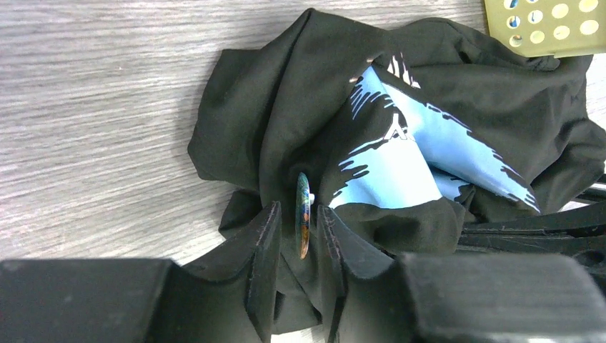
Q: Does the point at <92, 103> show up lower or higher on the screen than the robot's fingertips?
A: Higher
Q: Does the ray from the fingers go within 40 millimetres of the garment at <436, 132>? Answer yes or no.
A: No
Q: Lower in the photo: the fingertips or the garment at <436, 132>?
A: The fingertips
